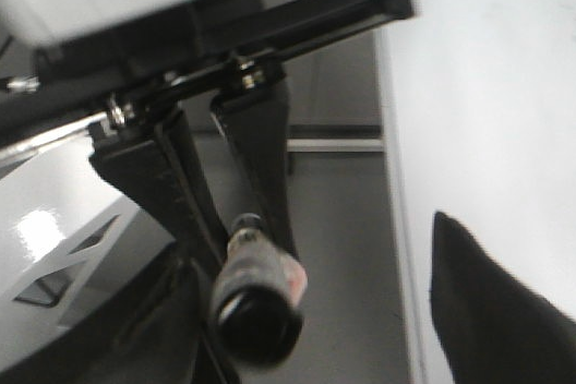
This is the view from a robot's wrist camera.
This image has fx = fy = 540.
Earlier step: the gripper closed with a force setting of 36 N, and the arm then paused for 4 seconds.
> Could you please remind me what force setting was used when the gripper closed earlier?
36 N
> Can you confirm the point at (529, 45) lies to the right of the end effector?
yes
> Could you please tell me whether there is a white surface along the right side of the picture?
Yes, a white surface runs along the right side of the picture.
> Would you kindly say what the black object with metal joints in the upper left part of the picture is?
It is a black mechanical gripper or linkage with jointed parts.
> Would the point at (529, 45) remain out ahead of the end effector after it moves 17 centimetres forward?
yes
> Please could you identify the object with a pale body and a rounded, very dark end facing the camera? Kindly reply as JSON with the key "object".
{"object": "small bottle-like item with a dark end"}
